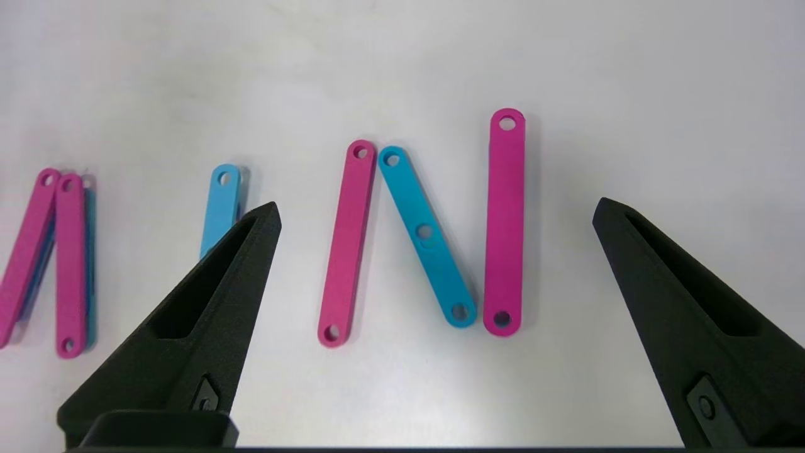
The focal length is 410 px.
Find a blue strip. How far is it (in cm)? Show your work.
Position in the image: (417, 216)
Opposite edges: (388, 147), (466, 326)
Size in the image = sqrt((466 - 388)^2 + (326 - 147)^2) = 195 px
Actual size: about 11.7 cm
Depth = focal length * actual size / size in the image = 410 * 11.7 / 195 = 24.6 cm
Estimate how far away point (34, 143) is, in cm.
32.2
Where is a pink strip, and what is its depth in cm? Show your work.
Position in the image: (359, 167)
Opposite edges: (331, 346), (363, 140)
Size in the image = sqrt((363 - 331)^2 + (346 - 140)^2) = 208 px
Actual size: about 12.6 cm
Depth = focal length * actual size / size in the image = 410 * 12.6 / 208 = 24.8 cm
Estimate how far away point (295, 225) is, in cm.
26.3
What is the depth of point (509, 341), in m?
0.222
